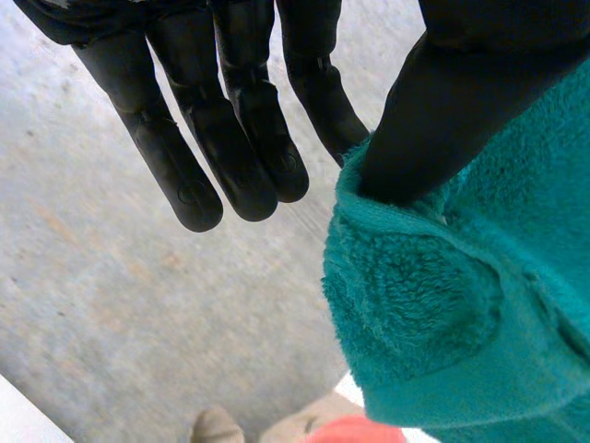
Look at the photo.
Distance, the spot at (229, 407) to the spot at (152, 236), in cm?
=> 35.2cm
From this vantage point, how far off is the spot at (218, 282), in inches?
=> 27.4in
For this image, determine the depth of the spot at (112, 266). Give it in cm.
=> 65.1cm
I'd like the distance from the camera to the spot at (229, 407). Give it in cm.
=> 68.0cm
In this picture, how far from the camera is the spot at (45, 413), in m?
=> 0.605m
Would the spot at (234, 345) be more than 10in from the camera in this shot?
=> Yes
